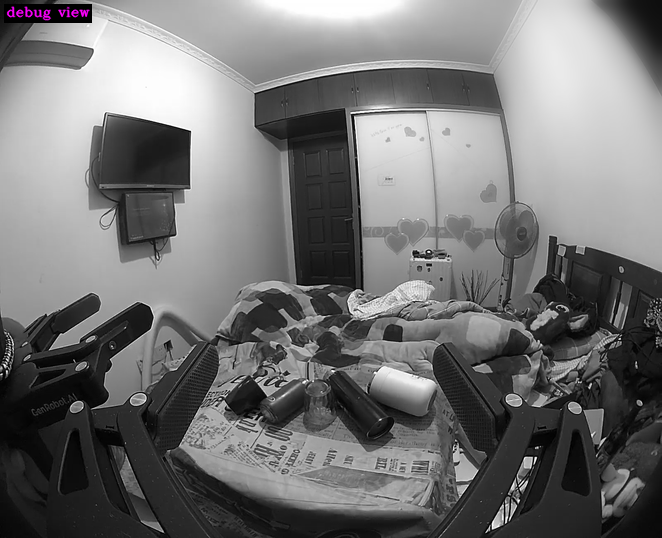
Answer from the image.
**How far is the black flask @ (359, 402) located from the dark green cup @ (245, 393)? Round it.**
25 cm.

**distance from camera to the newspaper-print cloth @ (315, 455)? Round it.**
39 cm.

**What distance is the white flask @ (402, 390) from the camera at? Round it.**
46 cm.

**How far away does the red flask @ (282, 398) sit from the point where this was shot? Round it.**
49 cm.

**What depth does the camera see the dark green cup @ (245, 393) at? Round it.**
51 cm.

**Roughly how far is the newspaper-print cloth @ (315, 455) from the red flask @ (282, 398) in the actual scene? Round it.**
15 cm.

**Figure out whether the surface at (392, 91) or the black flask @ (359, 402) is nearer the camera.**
The black flask @ (359, 402).

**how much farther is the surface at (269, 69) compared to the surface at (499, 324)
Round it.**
118 cm.

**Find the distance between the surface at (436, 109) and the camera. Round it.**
183 cm.

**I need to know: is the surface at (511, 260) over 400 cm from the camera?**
No.

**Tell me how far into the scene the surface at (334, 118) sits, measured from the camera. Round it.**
233 cm.

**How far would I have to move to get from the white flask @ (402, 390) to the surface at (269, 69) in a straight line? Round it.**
275 cm.

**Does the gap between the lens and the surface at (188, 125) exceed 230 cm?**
No.

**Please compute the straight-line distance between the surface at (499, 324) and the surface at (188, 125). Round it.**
219 cm.

